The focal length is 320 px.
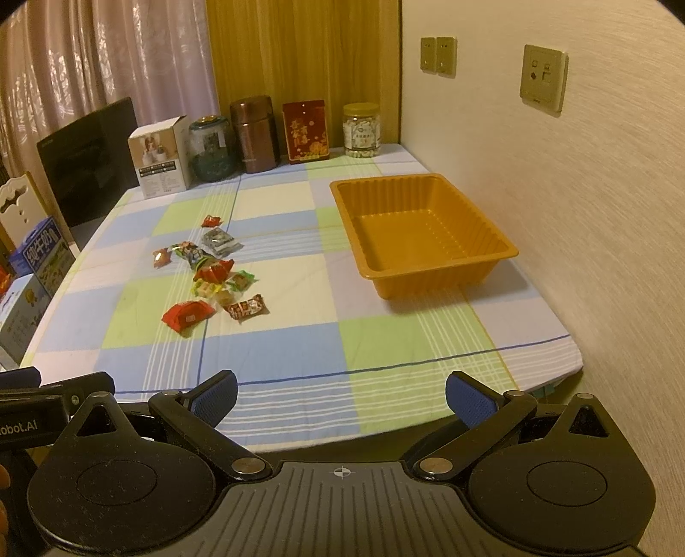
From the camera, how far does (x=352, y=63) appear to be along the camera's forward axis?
691 mm

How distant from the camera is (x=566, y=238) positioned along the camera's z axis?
1.097 ft

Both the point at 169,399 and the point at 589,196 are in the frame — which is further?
the point at 589,196

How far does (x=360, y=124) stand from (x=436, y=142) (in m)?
0.203

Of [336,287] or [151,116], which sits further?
[151,116]

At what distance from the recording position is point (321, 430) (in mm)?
288

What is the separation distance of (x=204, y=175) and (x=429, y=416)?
76.4cm

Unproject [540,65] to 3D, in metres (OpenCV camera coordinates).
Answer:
(0.256, -0.298, 0.271)

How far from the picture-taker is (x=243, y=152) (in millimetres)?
735

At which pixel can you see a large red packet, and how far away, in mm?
(188, 315), 390 mm

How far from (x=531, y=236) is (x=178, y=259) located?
57.6 cm

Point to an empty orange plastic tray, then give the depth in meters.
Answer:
[419, 233], 0.520 meters

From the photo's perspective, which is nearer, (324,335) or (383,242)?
(324,335)

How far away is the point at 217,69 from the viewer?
2.080 ft

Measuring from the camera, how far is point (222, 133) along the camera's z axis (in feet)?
2.260

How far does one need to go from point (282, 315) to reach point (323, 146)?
548 millimetres

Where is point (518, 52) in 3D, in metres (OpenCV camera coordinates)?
(0.252, -0.349, 0.304)

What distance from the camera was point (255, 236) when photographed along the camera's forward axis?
0.543 m

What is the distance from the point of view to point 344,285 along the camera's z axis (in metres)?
0.435
